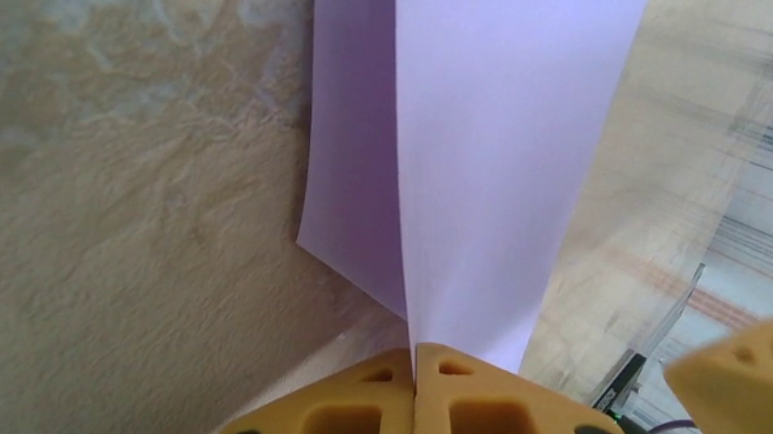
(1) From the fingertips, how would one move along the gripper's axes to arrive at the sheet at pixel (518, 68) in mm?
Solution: right: 21 mm, up: 47 mm and forward: 34 mm
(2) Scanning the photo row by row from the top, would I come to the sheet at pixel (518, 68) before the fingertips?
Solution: yes
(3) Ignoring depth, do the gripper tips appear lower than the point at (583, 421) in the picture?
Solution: no
